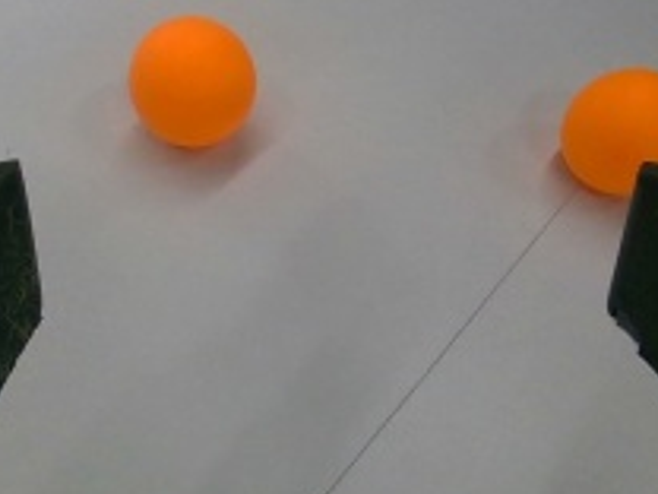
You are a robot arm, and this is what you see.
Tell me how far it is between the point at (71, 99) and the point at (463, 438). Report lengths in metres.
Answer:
0.166
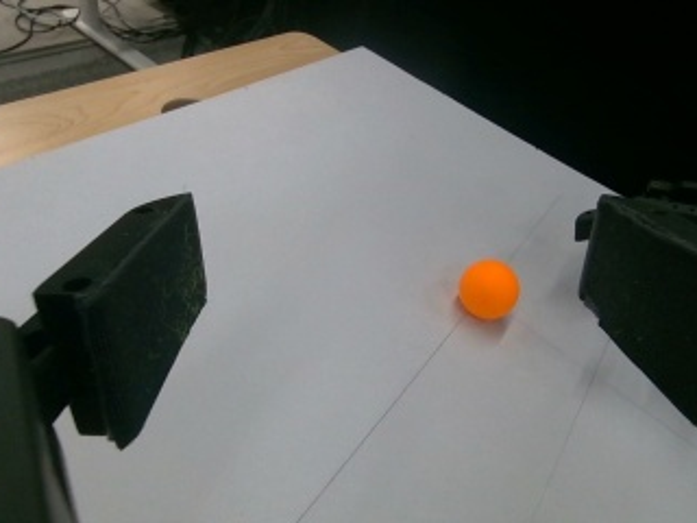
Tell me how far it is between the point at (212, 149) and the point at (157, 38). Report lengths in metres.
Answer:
1.832
